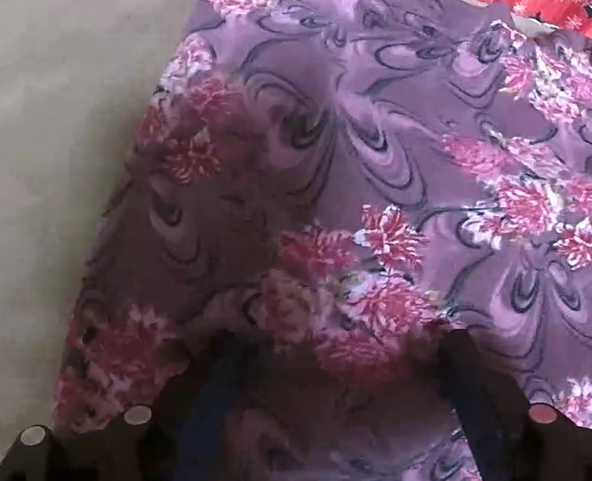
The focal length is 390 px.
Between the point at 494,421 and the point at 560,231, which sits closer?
the point at 494,421

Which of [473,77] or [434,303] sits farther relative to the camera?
[473,77]

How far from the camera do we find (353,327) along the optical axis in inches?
4.51

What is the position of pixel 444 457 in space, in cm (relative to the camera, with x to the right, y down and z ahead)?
(4.4, 6.7, 10.0)

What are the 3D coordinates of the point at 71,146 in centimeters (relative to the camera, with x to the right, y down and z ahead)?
(-10.2, -4.1, 15.1)

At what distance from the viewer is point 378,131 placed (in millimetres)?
131

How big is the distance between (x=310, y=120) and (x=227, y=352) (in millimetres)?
82

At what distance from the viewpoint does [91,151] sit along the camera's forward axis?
151 millimetres

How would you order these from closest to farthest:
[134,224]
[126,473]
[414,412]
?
[126,473]
[414,412]
[134,224]

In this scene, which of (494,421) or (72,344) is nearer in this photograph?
(494,421)

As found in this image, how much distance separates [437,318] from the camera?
114mm

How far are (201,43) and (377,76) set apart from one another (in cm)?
7.4

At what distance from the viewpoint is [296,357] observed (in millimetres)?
113

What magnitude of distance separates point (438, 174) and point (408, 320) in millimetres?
52

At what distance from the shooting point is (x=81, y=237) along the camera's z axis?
0.14 meters

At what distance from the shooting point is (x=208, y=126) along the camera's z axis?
13.5 centimetres

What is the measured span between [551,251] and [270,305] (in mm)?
102

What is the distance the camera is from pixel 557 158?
135 mm

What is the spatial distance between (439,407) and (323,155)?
3.54 inches

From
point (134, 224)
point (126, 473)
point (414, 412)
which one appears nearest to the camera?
point (126, 473)

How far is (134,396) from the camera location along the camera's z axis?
10.9 cm

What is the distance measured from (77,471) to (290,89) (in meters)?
0.14

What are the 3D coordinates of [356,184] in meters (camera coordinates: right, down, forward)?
(0.020, -0.018, 0.126)
